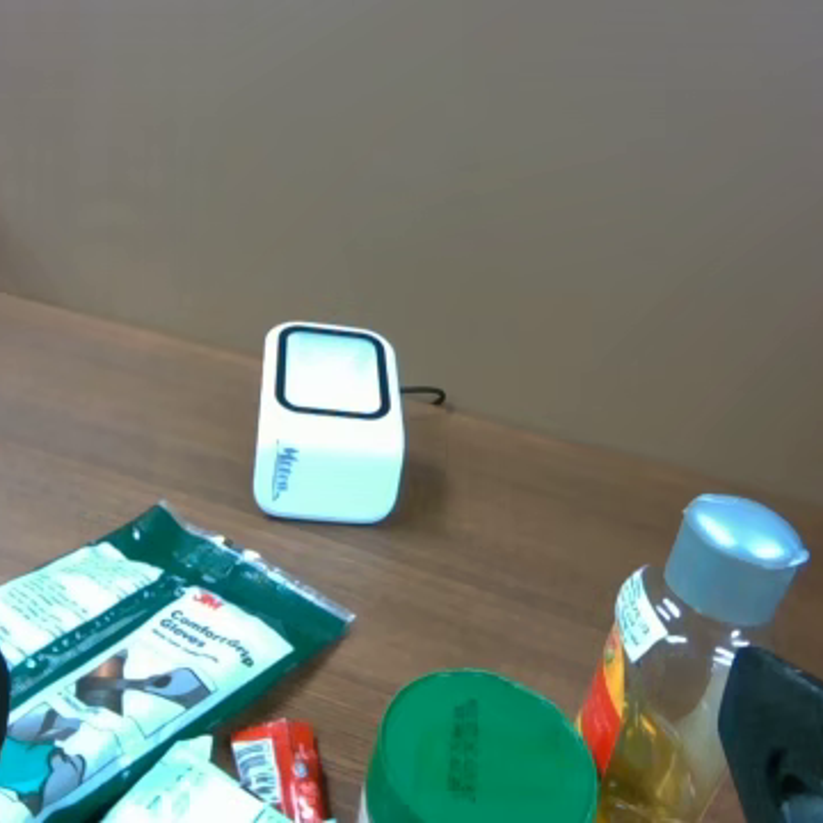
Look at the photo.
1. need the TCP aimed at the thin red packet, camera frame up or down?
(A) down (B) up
(A) down
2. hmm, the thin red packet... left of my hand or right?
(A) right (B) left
(B) left
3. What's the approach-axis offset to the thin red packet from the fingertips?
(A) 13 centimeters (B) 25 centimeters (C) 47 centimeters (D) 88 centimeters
(A) 13 centimeters
